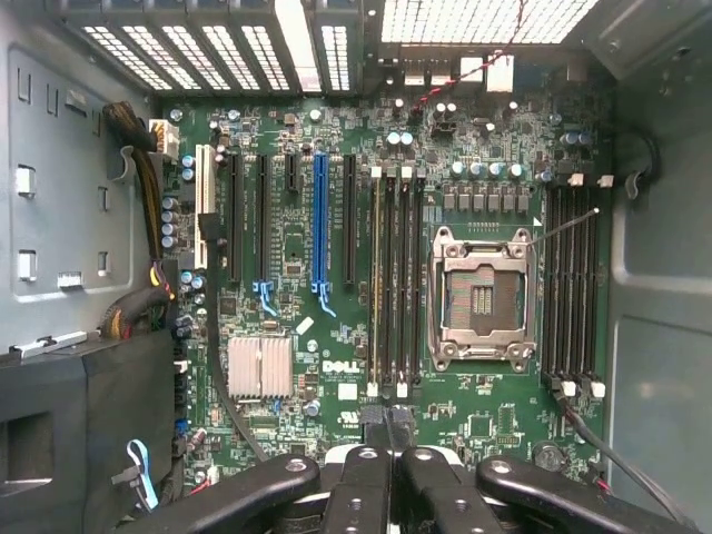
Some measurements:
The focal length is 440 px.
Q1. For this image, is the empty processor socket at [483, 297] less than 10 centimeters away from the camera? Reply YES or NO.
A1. NO

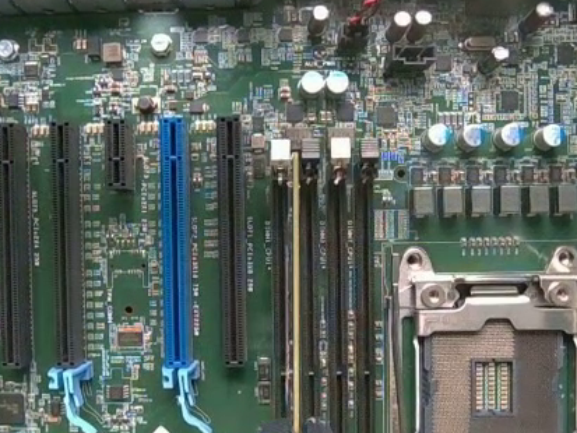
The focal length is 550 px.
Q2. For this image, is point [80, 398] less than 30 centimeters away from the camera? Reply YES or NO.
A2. YES

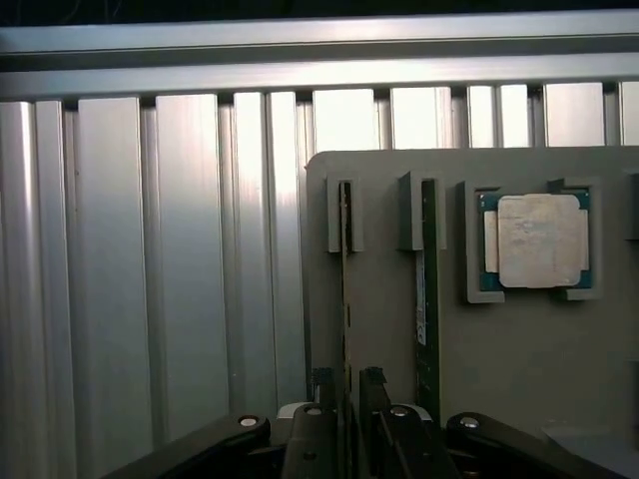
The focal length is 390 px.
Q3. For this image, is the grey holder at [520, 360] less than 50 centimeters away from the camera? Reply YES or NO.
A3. YES

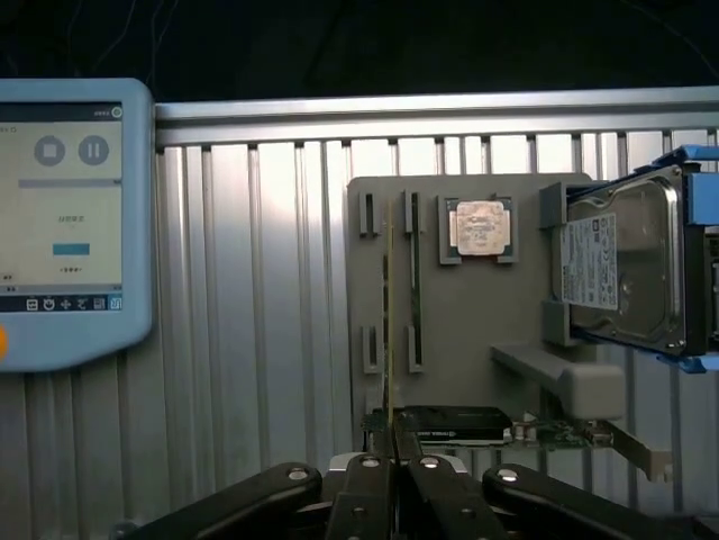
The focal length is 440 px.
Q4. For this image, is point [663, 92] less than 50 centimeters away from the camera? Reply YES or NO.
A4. YES

